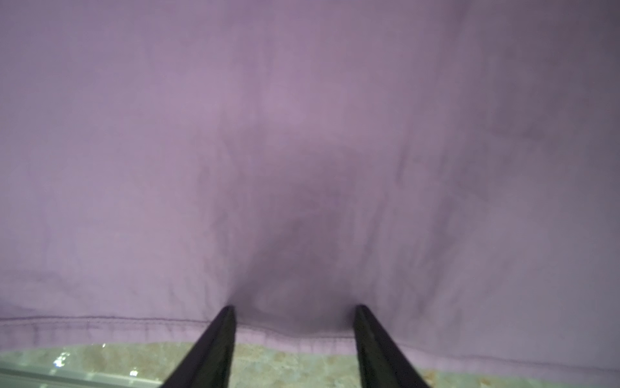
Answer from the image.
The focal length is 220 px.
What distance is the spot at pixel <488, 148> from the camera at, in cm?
roughly 7.7 cm
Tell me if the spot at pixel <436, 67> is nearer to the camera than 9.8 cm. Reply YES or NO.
YES
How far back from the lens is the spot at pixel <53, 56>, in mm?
roughly 71 mm
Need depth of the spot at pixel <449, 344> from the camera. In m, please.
roughly 0.101 m
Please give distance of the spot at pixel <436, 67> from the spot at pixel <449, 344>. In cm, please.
roughly 11.2 cm
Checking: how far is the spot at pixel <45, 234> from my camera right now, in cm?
roughly 8.8 cm
